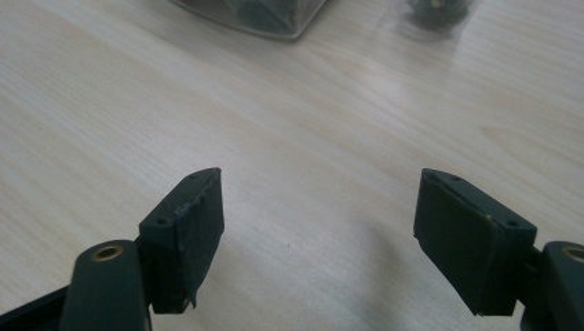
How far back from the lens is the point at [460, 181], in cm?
~8.2 centimeters

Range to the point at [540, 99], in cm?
~16.2 centimeters

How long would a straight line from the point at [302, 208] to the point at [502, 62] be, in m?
~0.153 meters

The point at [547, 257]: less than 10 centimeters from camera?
Yep

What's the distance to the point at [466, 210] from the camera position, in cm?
~7.2 centimeters

